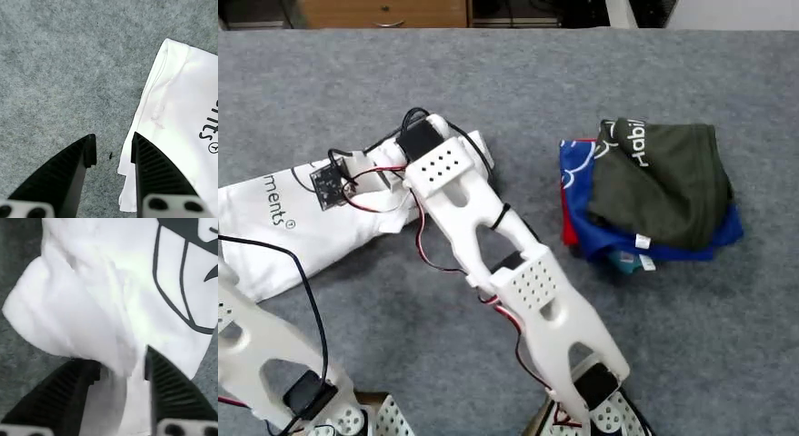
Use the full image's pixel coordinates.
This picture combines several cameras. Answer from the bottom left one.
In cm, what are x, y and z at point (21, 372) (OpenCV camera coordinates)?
(-6.2, 3.2, 16.8)

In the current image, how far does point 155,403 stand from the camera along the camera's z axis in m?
0.09

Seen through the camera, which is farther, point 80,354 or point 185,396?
point 80,354

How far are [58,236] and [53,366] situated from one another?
9.2 cm

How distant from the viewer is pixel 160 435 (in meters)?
0.07

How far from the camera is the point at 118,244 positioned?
0.14 m

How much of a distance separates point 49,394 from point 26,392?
0.09m

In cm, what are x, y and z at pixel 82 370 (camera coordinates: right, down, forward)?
(-1.3, 2.2, 11.6)

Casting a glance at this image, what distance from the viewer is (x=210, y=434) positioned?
0.08m

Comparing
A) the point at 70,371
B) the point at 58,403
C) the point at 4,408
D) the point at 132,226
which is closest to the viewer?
the point at 58,403

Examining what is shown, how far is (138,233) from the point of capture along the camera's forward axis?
5.37 inches

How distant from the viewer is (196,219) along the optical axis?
0.15 m

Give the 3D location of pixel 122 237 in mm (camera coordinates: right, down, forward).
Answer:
(8, -52, 135)

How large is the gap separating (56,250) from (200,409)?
0.339ft

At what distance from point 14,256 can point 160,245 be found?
0.09 m

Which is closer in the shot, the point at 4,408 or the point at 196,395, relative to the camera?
the point at 196,395

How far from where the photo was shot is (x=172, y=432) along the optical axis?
0.08 metres

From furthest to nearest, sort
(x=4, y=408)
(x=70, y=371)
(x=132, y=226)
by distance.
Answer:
(x=4, y=408), (x=132, y=226), (x=70, y=371)

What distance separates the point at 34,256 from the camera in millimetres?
140

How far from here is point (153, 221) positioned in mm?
137

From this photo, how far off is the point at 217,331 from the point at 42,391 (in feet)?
0.52

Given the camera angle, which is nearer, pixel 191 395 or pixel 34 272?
pixel 191 395
